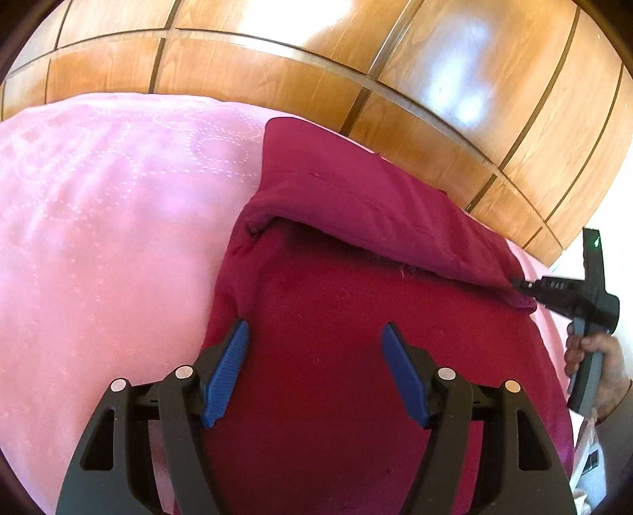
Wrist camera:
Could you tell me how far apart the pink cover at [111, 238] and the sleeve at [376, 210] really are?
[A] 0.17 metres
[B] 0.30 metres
A
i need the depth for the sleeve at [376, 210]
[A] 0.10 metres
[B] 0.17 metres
B
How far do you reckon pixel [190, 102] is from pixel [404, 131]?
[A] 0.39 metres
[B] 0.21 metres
A
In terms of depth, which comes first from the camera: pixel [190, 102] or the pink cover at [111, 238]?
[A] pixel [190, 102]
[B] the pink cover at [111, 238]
B
